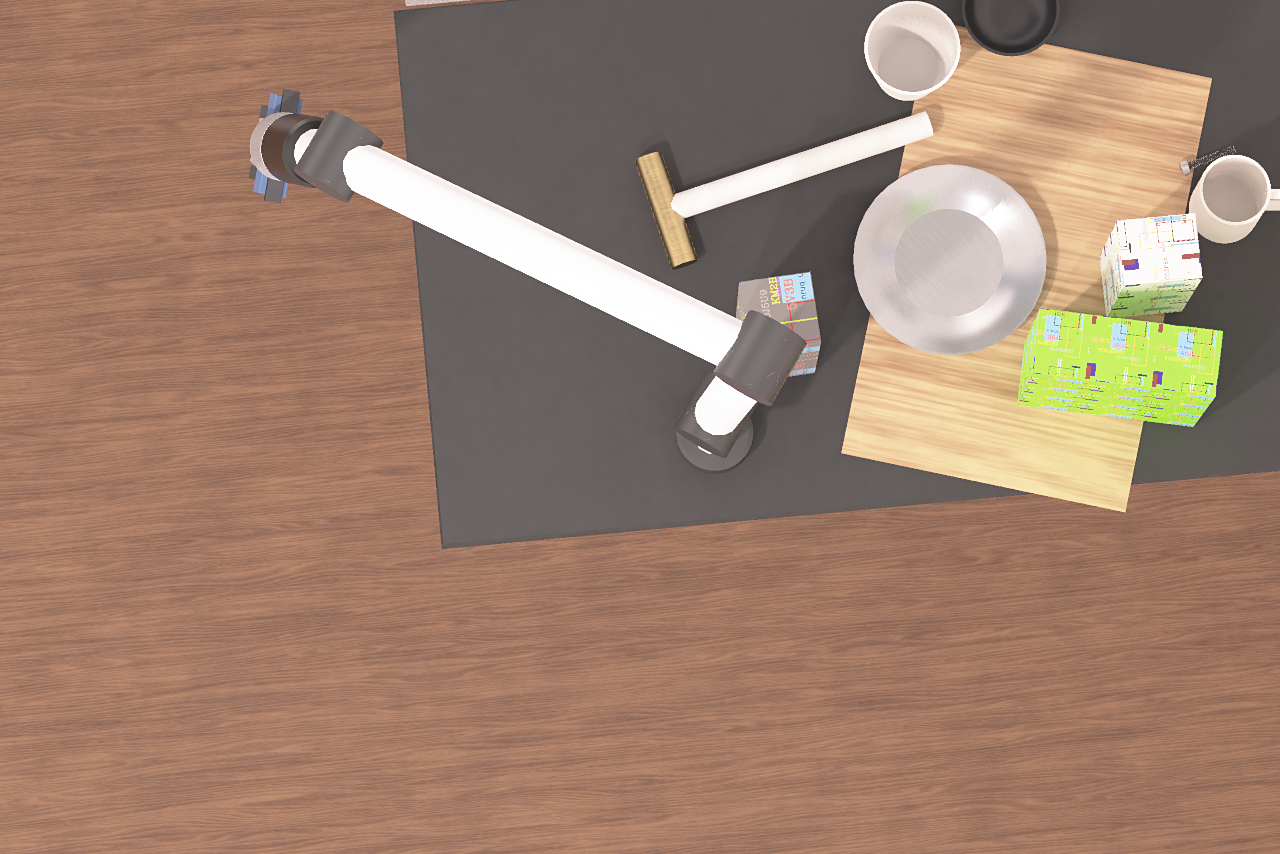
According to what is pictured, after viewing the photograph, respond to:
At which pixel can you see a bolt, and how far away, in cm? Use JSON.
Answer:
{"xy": [1204, 160], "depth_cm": 525.1}

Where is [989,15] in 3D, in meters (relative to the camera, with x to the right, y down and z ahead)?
(0.335, -0.394, 5.278)

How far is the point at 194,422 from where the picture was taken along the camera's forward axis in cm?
615.7

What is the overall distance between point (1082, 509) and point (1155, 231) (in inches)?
44.30

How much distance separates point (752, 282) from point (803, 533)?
1126 millimetres

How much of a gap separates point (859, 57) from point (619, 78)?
0.758 feet

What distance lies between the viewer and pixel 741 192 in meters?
5.236

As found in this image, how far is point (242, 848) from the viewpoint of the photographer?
609.3cm

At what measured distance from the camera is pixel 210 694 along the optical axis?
611.6 centimetres

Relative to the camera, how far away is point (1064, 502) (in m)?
6.143

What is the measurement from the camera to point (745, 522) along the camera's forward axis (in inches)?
241.75

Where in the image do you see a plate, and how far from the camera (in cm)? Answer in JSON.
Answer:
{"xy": [949, 259], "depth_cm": 524.6}

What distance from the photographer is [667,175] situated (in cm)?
524.1

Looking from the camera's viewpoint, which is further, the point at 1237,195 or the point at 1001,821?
the point at 1001,821

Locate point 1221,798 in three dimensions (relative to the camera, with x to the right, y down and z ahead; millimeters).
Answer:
(644, 412, 6098)

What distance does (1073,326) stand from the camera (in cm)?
502.7

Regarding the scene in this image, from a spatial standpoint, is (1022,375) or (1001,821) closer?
(1022,375)

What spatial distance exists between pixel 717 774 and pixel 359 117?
0.843 metres
